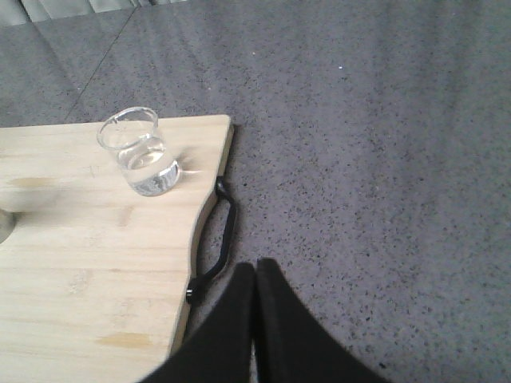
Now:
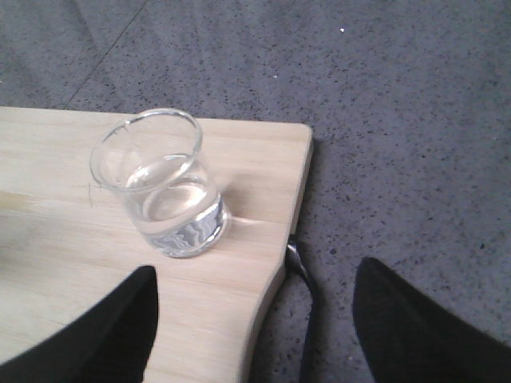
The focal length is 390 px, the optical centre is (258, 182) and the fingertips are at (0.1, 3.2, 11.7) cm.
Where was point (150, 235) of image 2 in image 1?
[135, 183]
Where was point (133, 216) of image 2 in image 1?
[123, 169]
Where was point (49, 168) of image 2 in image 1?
[61, 160]
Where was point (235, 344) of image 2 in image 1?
[187, 230]
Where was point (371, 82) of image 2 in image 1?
[271, 86]
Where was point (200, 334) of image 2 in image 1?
[167, 229]
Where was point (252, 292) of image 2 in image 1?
[195, 205]
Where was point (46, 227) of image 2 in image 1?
[66, 193]
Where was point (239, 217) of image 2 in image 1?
[187, 170]
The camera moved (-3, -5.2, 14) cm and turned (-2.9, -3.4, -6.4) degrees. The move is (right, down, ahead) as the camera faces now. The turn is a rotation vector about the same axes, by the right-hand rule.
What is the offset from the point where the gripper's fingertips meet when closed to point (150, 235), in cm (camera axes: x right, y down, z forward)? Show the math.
In image 1: (135, 183)
Lens distortion: small
Without the rotation = (135, 183) rotated by (2.9, 3.4, 6.4) degrees = (161, 151)
Parallax in y = 151 − 235 = -84 px
Pixels from centre = 151 − 182 = -31 px
Depth = (focal length × move down − pixels from centre × move ahead) / parallax = (390 × (-5.2) − (-31) × 14) / (-84) = (-2028 − (-434)) / (-84) = -1594 / (-84) = 19.0 cm
Right of the camera = (x − centre x) × depth / focal length = (150 − 258) × 19.0 / 390 = -5.3 cm
Down from the camera = (y − centre y) × depth / focal length = (235 − 182) × 19.0 / 390 = 2.6 cm
From the fingertips = (right, down, depth) − fingertips = (-5.3, 2.6, 19.0) − (0.1, 3.2, 11.7) = (-5.4, -0.6, 7.3) cm
If I closed now, would that point be between the fingertips? no
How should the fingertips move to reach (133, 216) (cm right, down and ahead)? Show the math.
In image 1: (123, 169)
Lens distortion: small
Without the rotation = (123, 169) rotated by (2.9, 3.4, 6.4) degrees = (151, 136)
Parallax in y = 136 − 216 = -80 px
Pixels from centre = 136 − 182 = -46 px
Depth = (focal length × move down − pixels from centre × move ahead) / parallax = (390 × (-5.2) − (-46) × 14) / (-80) = (-2028 − (-644)) / (-80) = -1384 / (-80) = 17.3 cm
Right of the camera = (x − centre x) × depth / focal length = (133 − 258) × 17.3 / 390 = -5.5 cm
Down from the camera = (y − centre y) × depth / focal length = (216 − 182) × 17.3 / 390 = 1.5 cm
From the fingertips = (right, down, depth) − fingertips = (-5.5, 1.5, 17.3) − (0.1, 3.2, 11.7) = (-5.6, -1.7, 5.6) cm
If I closed now, would that point be between the fingertips? no
